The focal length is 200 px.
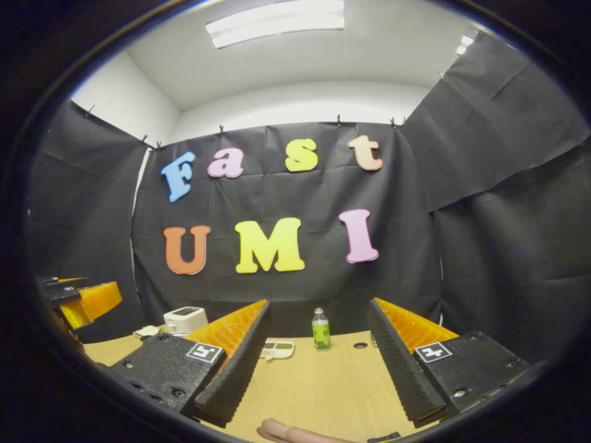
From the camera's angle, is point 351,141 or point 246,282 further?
point 351,141

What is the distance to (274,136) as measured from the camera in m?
1.169

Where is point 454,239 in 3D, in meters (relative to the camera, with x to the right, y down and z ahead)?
(0.716, 0.090, 0.686)

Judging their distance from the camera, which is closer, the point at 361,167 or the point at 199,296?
the point at 199,296

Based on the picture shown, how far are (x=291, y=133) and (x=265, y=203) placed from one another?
55.9cm

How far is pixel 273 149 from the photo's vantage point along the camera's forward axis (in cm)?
114.2

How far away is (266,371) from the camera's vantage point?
0.453m

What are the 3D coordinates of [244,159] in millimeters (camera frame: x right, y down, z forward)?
(-320, -425, 1127)

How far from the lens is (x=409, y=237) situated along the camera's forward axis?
2.980 feet

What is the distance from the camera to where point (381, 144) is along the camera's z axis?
1.079 m

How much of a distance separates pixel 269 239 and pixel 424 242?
2.683ft

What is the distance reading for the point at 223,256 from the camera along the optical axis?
99.7 cm

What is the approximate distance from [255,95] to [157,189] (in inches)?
71.54

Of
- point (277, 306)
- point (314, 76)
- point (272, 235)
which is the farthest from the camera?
point (314, 76)

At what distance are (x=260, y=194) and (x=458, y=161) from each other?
3.365 ft

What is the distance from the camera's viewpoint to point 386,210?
97.1 cm

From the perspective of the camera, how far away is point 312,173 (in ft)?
3.549

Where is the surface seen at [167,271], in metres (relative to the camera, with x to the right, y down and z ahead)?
(-0.753, 0.312, 0.938)

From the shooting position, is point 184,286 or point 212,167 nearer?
point 184,286

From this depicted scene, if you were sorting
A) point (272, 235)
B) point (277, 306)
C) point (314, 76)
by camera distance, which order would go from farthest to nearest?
point (314, 76), point (272, 235), point (277, 306)

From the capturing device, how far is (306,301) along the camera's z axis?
90.1 centimetres

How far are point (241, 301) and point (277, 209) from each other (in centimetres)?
58.6

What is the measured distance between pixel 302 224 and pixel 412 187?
66.1cm
